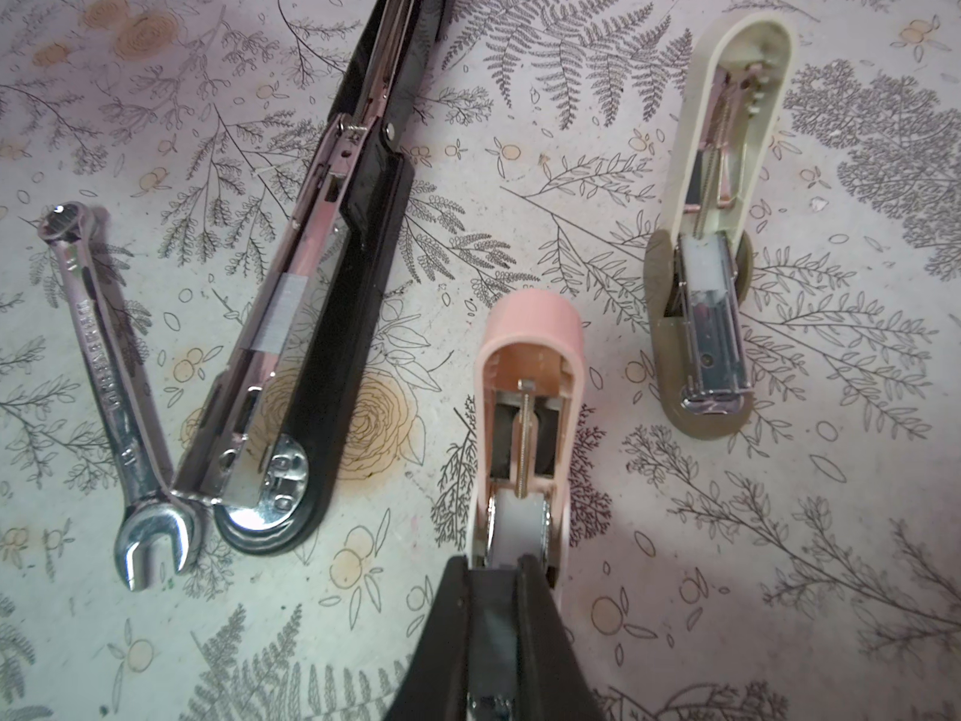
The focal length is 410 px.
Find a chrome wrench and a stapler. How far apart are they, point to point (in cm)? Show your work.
Chrome wrench: pixel (159, 514), depth ≈ 13.4 cm
Stapler: pixel (263, 454), depth ≈ 11.6 cm
Difference across the image ≈ 5.1 cm
Depth difference = 13.4 - 11.6 = 1.8 cm
Straight-line distance = √(difference across the image² + depth difference²) = √(5.1² + 1.8²) = 5.4 cm
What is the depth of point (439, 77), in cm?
20.4
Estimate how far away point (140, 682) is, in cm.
12.3
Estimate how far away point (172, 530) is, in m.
0.133
